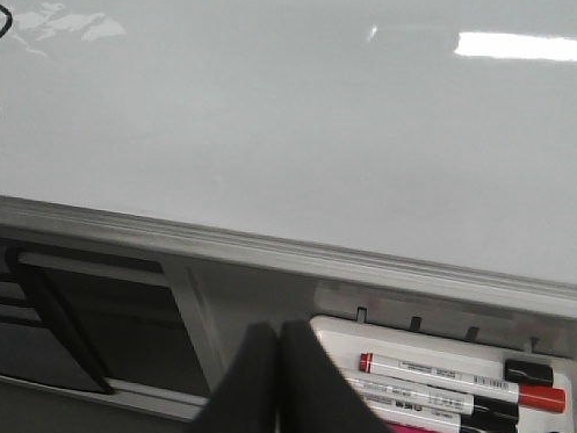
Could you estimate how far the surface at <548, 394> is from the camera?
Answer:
approx. 40.8 cm
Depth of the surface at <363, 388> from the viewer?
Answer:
approx. 41.7 cm
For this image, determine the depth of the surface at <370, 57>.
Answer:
approx. 27.3 cm
